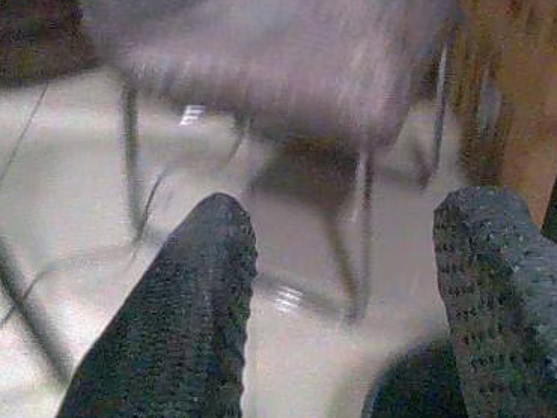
<question>What's the depth to the spot at (208, 215)?</question>
<answer>I'd say 9.0 cm.</answer>
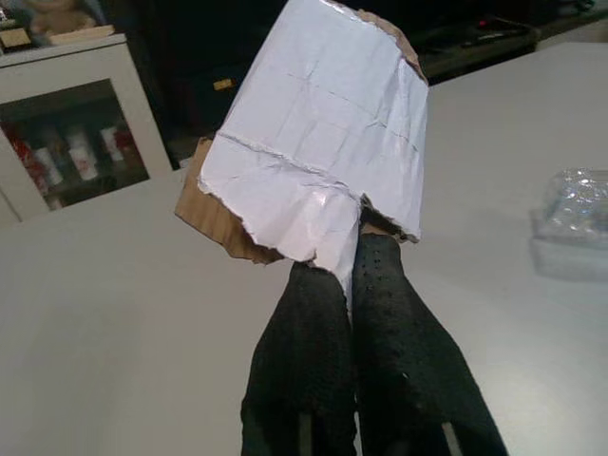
<question>What's the depth to the spot at (53, 70)?</question>
<answer>I'd say 83.3 cm.</answer>
